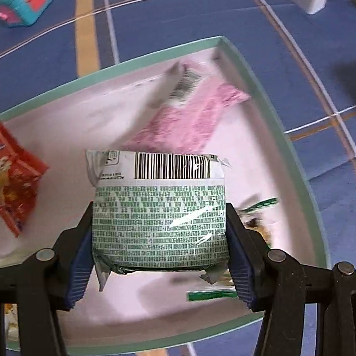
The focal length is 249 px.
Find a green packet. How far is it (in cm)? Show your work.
Location: (160, 220)
Edges: (92, 221), (225, 213)
Size in the image = sqrt((225 - 92)^2 + (221 - 213)^2) = 133 px
Physical size ≈ 5.5 cm
Distance from the camera = focal length * physical size / size in the image = 249 * 5.5 / 133 = 10.3 cm
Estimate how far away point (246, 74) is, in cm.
20.2
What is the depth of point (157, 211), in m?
0.097
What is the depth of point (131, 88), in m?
0.243
